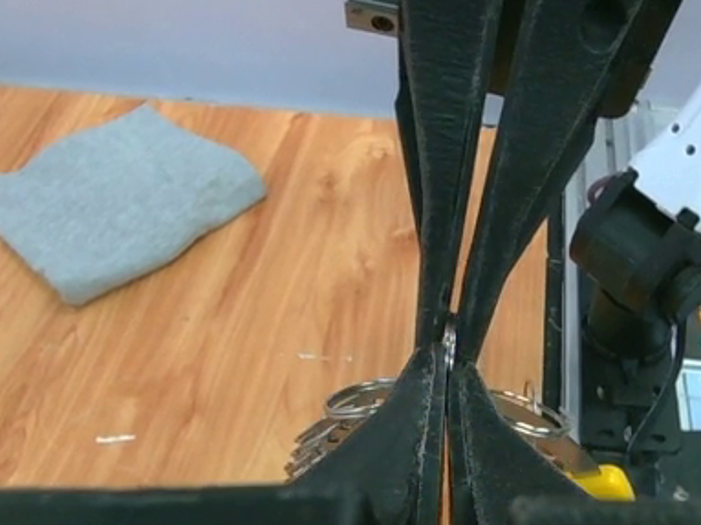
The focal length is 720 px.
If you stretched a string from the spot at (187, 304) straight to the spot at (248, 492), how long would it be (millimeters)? Roughly 570 millimeters.
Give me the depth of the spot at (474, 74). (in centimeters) Its depth is about 12.9 centimeters.
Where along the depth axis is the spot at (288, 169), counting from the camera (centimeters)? The spot at (288, 169) sits about 69.0 centimeters away.
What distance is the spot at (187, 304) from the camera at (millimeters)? Approximately 591 millimeters.
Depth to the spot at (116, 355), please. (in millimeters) Somewhere near 563 millimeters.
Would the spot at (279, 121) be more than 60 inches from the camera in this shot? no
